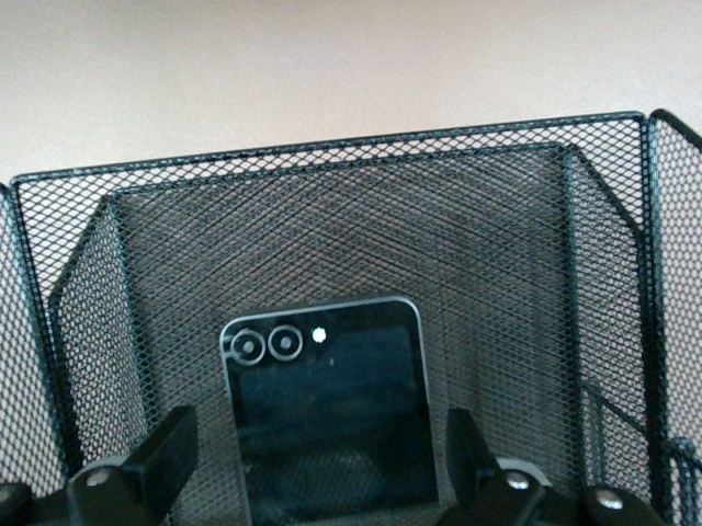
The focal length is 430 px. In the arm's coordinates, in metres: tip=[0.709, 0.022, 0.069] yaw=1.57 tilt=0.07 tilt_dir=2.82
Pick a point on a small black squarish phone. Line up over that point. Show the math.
Small black squarish phone: pixel (329, 429)
Spot straight below the gripper: (325, 419)
Error right in the image ≈ 0.002 m
Error up in the image ≈ 0.002 m
Image right, in the arm's axes = (cos(yaw), sin(yaw)) = (cos(1.57), sin(1.57)) = (0.001, 1.000)
Image up, in the arm's axes = (-sin(yaw), cos(yaw)) = (-1.000, 0.001)
Move = error right × image right + error up × image up = 0.002 × (0.001, 1.000) + 0.002 × (-1.000, 0.001) = (-0.002, 0.002) m
New position = tip + move = (0.709, 0.022) + (-0.002, 0.002) = (0.707, 0.024) m
Length of the move = √((-0.002)² + 0.002²) = 0.003 m
Lined up to begin with (within 0.02 m)? 0.003 < 0.02, so yes
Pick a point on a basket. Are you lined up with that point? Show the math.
Basket: pixel (329, 220)
Spot straight below the gripper: (325, 419)
Error right in the image ≈ 0.001 m
Error up in the image ≈ 0.080 m
Image right, in the arm's axes = (cos(yaw), sin(yaw)) = (cos(1.57), sin(1.57)) = (0.001, 1.000)
Image up, in the arm's axes = (-sin(yaw), cos(yaw)) = (-1.000, 0.001)
Move = error right × image right + error up × image up = 0.001 × (0.001, 1.000) + 0.080 × (-1.000, 0.001) = (-0.080, 0.001) m
New position = tip + move = (0.709, 0.022) + (-0.080, 0.001) = (0.629, 0.023) m
Length of the move = √((-0.080)² + 0.001²) = 0.080 m
Lined up (within 0.02 m)? 0.080 ≥ 0.02, so no
